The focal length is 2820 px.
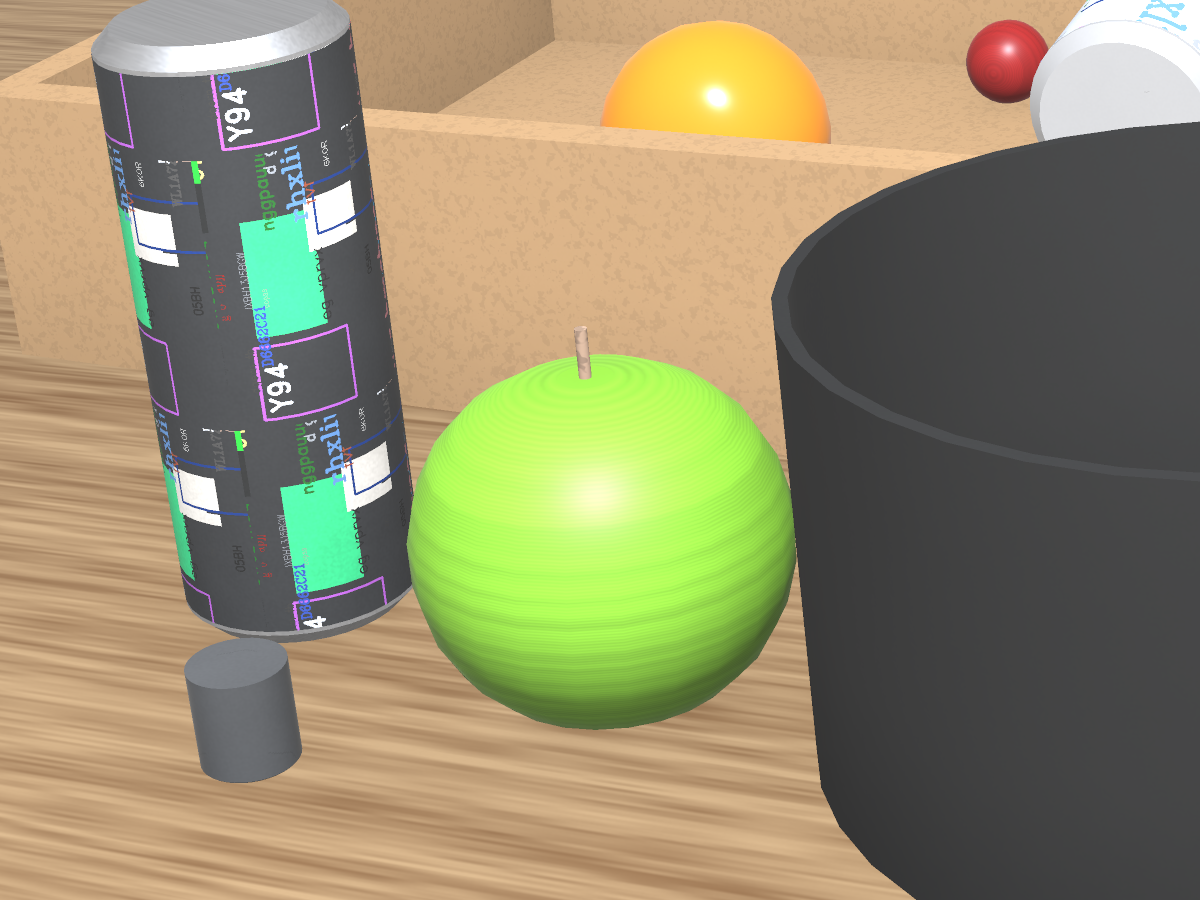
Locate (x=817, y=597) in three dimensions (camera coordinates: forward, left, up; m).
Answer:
(0.503, -0.039, -0.026)

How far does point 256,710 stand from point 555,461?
8.0 centimetres

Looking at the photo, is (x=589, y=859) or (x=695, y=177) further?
(x=695, y=177)

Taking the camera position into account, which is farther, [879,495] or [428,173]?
[428,173]

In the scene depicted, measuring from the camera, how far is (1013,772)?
1.533ft

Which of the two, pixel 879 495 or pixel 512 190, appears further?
pixel 512 190

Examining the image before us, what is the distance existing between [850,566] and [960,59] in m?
0.475

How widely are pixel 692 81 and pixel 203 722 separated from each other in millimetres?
272

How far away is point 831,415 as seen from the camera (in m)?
0.472

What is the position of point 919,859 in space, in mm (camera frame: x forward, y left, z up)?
(494, -56, -72)

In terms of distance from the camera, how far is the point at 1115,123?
2.352ft

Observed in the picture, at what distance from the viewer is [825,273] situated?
21.20 inches

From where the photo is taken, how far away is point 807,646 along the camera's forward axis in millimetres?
523

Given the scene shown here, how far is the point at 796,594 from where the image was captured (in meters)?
0.608

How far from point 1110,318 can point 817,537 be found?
12.4 centimetres

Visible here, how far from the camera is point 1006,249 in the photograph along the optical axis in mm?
576

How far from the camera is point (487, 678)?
542 mm
